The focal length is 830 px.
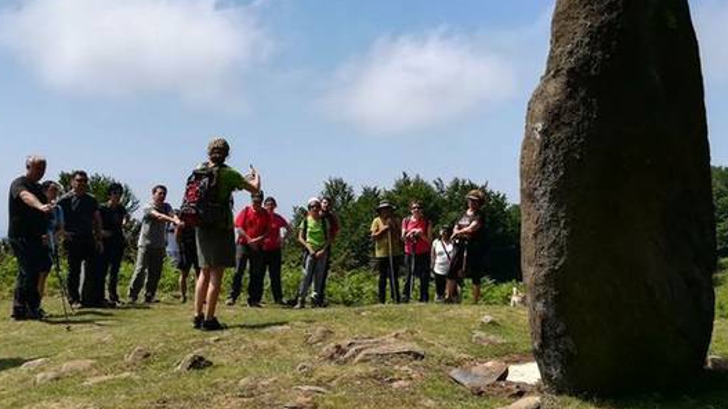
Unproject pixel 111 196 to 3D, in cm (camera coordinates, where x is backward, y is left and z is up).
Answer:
(-1449, 447, 13)

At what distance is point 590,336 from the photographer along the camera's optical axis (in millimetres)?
6645

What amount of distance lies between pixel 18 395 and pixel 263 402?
2.52 m

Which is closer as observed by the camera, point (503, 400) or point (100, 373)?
point (503, 400)

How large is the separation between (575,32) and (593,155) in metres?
1.05

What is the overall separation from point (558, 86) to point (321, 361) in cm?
350

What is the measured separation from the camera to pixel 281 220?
15285 millimetres

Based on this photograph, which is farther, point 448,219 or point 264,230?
point 448,219

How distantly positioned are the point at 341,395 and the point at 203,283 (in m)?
3.75

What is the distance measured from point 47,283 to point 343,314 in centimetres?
869

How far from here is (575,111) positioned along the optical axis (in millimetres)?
6663

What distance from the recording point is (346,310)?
11.9 m

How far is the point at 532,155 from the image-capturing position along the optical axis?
6894 mm

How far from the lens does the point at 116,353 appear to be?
898 centimetres

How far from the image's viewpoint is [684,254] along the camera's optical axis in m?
6.90

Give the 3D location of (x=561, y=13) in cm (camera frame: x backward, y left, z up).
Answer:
(-699, -166, 161)

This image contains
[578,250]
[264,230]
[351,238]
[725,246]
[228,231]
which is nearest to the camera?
[578,250]

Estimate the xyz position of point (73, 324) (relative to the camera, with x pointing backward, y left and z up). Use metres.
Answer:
(-11.75, 4.15, -1.71)

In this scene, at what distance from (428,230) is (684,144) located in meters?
8.64

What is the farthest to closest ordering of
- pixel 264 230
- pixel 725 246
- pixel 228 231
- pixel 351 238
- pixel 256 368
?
pixel 725 246 > pixel 351 238 > pixel 264 230 > pixel 228 231 > pixel 256 368

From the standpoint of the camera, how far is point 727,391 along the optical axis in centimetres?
686

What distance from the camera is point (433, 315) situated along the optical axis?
415 inches

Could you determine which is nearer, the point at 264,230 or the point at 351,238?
the point at 264,230
